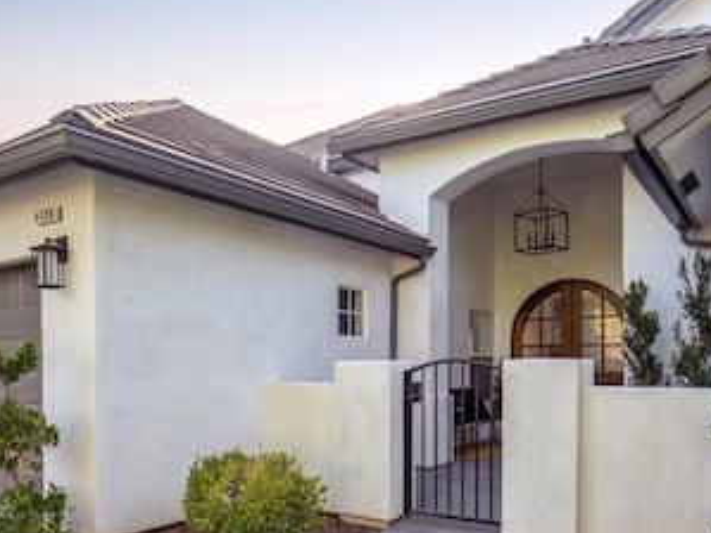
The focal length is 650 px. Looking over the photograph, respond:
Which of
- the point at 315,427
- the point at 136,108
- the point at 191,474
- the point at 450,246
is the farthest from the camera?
the point at 450,246

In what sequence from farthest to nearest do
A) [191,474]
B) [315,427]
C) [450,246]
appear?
1. [450,246]
2. [315,427]
3. [191,474]

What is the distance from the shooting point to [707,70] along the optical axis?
16.6ft

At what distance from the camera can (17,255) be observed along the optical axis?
22.2 feet

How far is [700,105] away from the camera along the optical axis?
533 cm

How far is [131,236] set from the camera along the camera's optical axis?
6363mm

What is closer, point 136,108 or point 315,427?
point 315,427

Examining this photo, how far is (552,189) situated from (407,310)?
4.50 meters

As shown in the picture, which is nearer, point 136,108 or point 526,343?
point 136,108

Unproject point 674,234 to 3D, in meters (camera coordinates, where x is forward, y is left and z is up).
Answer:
(9.38, -4.54, 0.41)

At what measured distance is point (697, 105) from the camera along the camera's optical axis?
17.5 feet

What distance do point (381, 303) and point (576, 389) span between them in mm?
4920

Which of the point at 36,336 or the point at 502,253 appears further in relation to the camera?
the point at 502,253

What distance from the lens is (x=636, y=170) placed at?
6.37 m

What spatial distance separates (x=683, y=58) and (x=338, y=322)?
5.49 meters

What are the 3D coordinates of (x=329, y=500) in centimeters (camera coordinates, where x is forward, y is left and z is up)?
(680, 29, -257)

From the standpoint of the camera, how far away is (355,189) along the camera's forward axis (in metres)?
12.2

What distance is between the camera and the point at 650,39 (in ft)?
36.0

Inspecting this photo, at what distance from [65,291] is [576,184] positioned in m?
9.69

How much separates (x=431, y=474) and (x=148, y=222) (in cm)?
519

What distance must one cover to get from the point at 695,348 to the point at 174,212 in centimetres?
692

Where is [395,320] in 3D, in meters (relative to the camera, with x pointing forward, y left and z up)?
(10.43, -0.65, -0.90)

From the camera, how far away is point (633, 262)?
9629 millimetres
